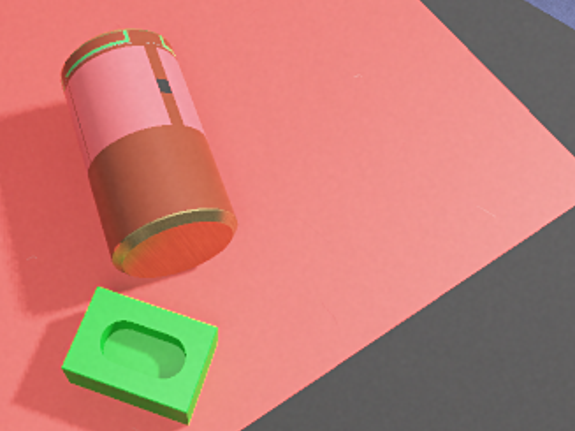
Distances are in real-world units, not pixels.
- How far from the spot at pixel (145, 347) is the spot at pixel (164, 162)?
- 9.2 cm
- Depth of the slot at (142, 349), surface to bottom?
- 1.4 cm
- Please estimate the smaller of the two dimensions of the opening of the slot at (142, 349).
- 2.2 cm
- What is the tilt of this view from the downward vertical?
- 26 deg
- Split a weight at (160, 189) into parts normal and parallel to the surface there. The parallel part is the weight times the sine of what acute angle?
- 3 deg
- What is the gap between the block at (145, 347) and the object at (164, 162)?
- 1.2 cm
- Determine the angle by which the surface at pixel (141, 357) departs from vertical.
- 90 deg
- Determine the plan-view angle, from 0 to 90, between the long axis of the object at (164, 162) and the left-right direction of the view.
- 69 deg
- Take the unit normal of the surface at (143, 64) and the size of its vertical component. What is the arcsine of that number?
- 71 deg
